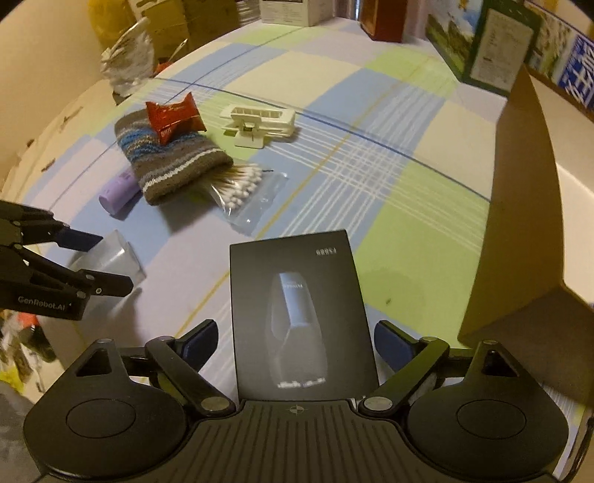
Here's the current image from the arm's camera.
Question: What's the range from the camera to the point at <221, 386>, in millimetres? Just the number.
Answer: 178

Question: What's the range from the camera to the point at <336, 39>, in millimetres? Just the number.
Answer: 429

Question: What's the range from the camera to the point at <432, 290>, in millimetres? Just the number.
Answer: 205

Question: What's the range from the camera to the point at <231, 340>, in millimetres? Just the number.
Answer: 194

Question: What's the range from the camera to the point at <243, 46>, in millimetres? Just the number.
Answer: 433

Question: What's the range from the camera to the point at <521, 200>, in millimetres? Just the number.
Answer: 156

